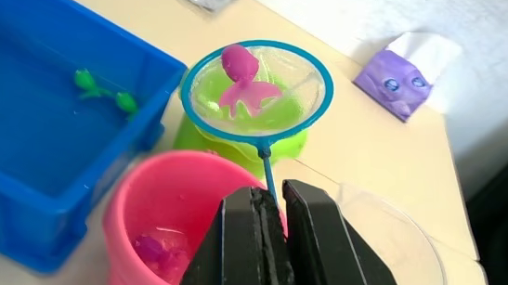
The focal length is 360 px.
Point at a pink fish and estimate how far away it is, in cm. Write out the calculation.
Location: (240, 64)
Edge pixels: (222, 62), (260, 108)
Size in the image = √((260 − 222)² + (108 − 62)²) = 60 px
Real size ≈ 2.9 cm
Depth = focal length × real size / size in the image = 360 × 2.9 / 60 = 17.4 cm
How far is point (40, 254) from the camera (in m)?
0.248
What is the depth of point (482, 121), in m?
0.801
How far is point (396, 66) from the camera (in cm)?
64.6
